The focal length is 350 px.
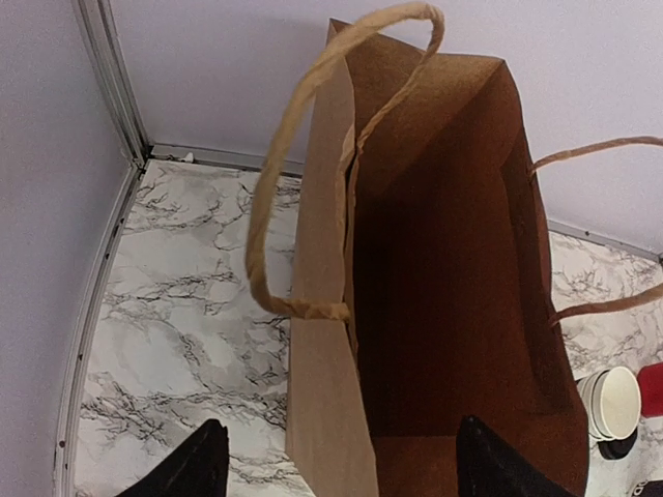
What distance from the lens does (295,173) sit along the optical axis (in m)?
0.49

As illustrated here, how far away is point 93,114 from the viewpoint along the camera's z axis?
1.152 ft

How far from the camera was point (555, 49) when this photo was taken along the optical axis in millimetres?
283

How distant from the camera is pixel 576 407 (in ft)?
0.36

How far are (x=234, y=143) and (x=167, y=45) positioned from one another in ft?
0.61

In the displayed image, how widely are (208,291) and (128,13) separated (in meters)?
0.35

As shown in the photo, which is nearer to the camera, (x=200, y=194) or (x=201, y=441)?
(x=201, y=441)

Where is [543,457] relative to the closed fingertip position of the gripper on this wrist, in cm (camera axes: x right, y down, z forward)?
(8.8, 3.4, 2.3)

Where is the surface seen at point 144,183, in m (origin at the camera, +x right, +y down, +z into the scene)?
(-0.276, -0.102, 0.441)

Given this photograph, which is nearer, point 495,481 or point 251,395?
point 495,481

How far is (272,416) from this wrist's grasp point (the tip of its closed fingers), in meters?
0.30

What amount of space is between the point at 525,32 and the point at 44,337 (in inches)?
25.18

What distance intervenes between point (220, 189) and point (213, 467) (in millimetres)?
427

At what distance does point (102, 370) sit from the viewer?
13.23 inches

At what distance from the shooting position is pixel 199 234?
1.406 ft

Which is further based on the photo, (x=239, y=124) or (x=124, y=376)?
(x=239, y=124)

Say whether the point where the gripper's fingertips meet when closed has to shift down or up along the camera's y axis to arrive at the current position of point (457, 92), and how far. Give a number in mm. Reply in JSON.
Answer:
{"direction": "up", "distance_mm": 162}

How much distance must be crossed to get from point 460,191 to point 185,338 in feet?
1.08

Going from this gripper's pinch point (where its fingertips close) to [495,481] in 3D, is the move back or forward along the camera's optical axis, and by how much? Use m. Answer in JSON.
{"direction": "back", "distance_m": 0.029}

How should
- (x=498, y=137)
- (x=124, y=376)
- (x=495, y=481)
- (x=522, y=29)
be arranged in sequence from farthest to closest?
1. (x=124, y=376)
2. (x=522, y=29)
3. (x=498, y=137)
4. (x=495, y=481)

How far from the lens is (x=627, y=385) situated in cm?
30.9

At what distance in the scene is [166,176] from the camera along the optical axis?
45.3cm

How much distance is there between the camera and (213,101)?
41.1 centimetres

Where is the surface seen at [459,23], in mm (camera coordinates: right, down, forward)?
(122, -233, 284)

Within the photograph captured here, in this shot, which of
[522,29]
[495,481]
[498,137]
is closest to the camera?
[495,481]

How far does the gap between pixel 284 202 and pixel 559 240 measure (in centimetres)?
48.8

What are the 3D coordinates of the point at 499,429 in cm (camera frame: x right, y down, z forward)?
(8.3, 8.9, 15.1)
